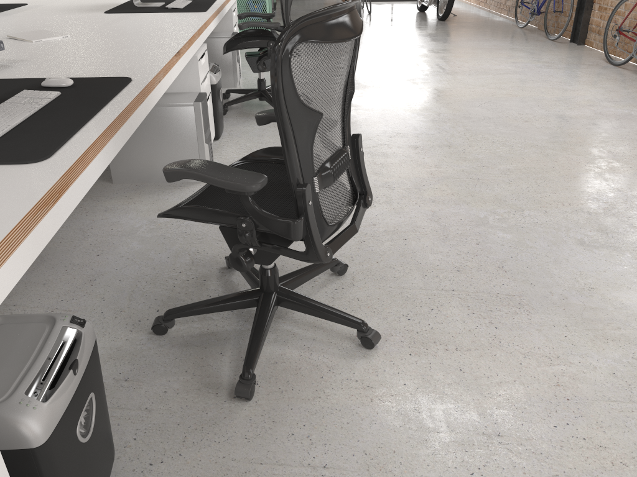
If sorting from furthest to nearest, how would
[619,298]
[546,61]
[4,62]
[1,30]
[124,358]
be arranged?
1. [546,61]
2. [1,30]
3. [4,62]
4. [619,298]
5. [124,358]

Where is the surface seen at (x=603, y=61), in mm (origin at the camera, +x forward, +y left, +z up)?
(5919, -3058, 1602)

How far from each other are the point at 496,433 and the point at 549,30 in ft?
24.0

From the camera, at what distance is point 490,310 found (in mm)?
2026

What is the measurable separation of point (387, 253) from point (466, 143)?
1.55m

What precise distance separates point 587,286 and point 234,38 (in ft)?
10.9

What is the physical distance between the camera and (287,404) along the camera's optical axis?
162cm

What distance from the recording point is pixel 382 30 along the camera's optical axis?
7.96 m

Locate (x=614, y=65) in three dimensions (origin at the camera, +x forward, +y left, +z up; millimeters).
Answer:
(5713, -3074, 1507)

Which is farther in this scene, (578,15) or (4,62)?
(578,15)

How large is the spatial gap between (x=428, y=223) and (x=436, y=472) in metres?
1.38

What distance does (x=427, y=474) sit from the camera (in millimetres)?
1414

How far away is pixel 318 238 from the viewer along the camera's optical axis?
4.92 feet

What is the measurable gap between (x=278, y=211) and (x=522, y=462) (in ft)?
3.18

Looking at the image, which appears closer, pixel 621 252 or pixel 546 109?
pixel 621 252

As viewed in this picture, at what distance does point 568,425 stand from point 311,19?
1303 mm

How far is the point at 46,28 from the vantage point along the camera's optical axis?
3.11 metres

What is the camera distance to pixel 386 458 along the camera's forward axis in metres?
1.45

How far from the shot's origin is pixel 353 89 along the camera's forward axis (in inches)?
64.9

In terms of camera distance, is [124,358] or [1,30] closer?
[124,358]

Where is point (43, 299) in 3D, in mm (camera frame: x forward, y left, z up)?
(2099, 1049, -340)

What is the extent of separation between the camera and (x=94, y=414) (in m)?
1.27

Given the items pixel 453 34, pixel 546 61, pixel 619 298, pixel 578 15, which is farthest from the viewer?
pixel 453 34
